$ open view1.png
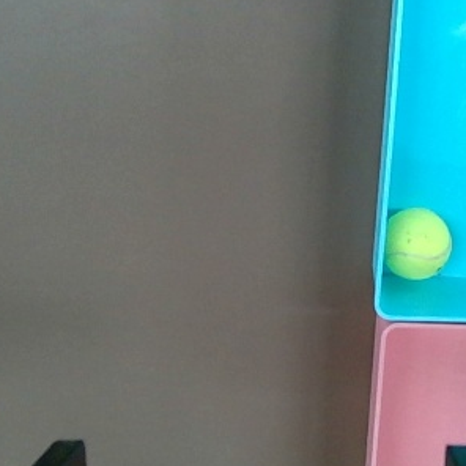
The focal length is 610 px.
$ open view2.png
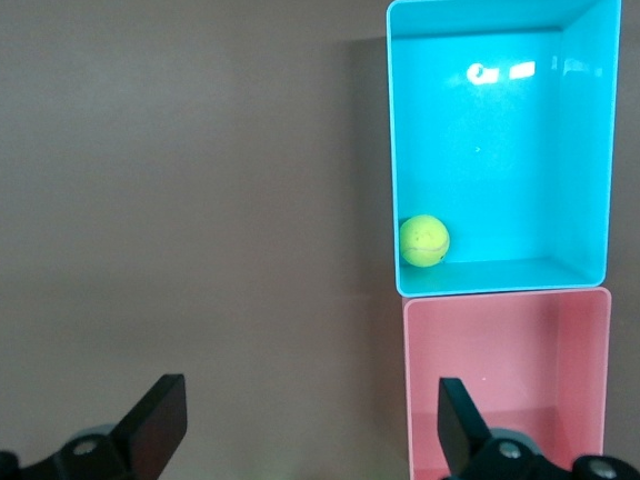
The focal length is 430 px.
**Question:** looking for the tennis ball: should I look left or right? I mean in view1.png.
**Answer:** right

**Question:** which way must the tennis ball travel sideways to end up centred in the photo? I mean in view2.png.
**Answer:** left

